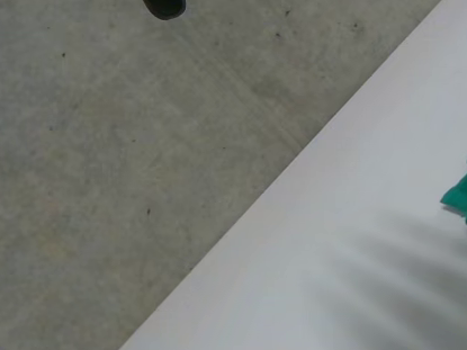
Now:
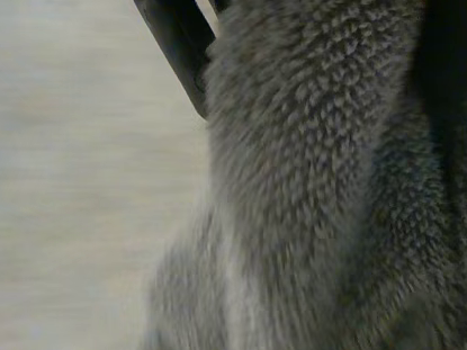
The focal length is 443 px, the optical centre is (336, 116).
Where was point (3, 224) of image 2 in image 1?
out of view
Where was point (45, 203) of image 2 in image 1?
out of view
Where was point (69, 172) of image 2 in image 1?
out of view
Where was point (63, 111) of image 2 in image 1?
out of view
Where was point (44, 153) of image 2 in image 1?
out of view
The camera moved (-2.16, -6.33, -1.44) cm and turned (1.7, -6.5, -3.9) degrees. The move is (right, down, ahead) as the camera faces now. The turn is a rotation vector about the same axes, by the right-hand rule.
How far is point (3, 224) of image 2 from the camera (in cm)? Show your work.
Same point in image 1: out of view, so can't triangulate
Depth ≈ 55.0 cm
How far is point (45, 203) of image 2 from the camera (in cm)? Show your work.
Same point in image 1: out of view, so can't triangulate
Depth ≈ 56.5 cm
